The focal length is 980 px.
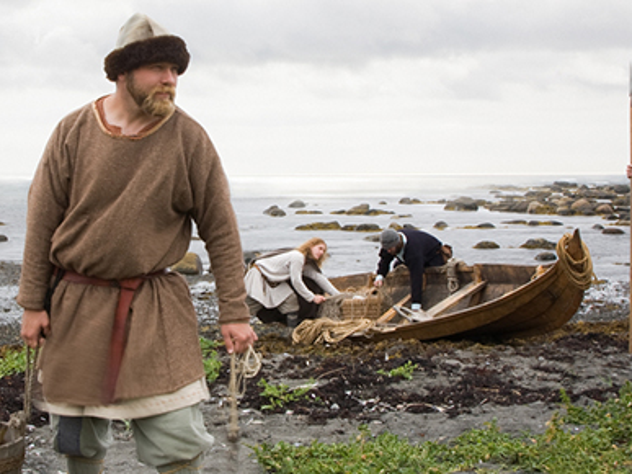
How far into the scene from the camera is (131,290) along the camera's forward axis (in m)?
3.58

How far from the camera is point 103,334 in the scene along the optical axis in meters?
3.57

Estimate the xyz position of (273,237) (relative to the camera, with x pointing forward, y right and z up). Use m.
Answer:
(31.82, -1.39, -0.03)

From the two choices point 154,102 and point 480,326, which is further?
point 480,326

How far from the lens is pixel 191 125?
12.0ft

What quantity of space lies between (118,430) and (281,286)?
5.36m

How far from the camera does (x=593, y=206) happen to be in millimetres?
47218

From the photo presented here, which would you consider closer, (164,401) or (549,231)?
(164,401)

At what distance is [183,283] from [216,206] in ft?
1.12

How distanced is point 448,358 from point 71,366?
210 inches

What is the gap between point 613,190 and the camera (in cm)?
7308

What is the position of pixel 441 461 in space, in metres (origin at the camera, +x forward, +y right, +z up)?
(5.27, 0.65, -1.18)

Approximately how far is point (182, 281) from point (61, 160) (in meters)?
0.67

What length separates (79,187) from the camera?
3506mm

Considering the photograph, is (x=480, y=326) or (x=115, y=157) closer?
(x=115, y=157)

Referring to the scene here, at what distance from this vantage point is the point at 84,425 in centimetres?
371

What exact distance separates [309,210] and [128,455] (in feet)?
151

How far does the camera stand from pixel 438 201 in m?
65.5

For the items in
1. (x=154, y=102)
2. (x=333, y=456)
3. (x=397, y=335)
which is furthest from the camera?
(x=397, y=335)

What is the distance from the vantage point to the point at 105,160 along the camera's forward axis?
3473mm

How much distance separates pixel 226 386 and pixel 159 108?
4.16 metres

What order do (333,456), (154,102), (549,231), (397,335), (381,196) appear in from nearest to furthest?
1. (154,102)
2. (333,456)
3. (397,335)
4. (549,231)
5. (381,196)

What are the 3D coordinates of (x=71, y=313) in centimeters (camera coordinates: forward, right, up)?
(358, -91, -28)
